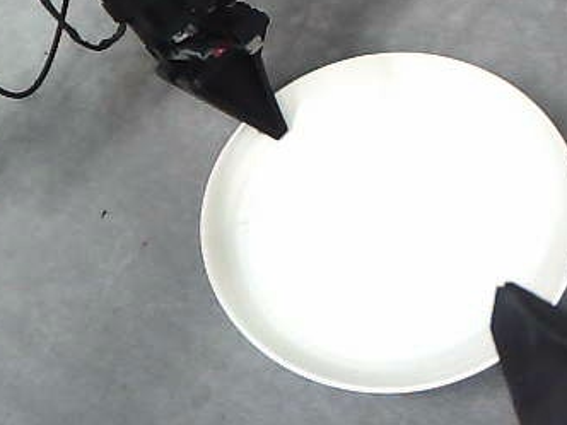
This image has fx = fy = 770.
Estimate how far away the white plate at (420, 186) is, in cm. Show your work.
Physical size: about 20.2 cm
Opposite edges: (262, 350), (519, 93)
Apparent size = sqrt((519 - 262)^2 + (350 - 93)^2) = 363 px
Depth = focal length * physical size / apparent size = 770 * 20.2 / 363 = 42.8 cm
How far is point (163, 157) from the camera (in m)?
0.534
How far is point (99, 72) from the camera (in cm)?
60.2
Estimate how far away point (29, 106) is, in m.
0.609
